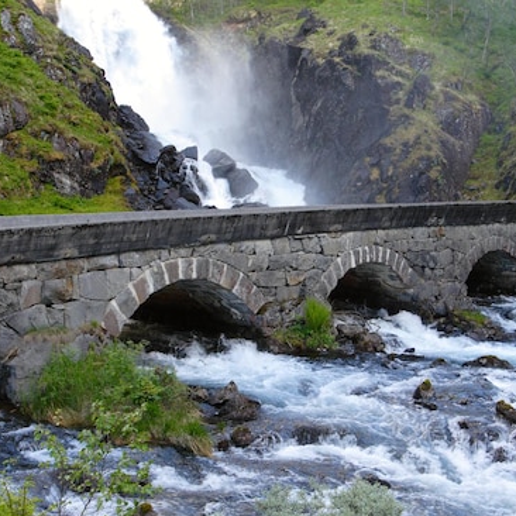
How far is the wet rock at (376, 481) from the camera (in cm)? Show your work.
Edge pixels: (361, 477), (391, 484)
Physical size ≈ 32.5 cm
Size in pixels = √((391 - 361)² + (484 - 477)²) = 31 px
Focal length ≈ 710 px
Distance = focal length × physical size / size in pixels = 710 × 32.5 / 31 = 744.4 cm
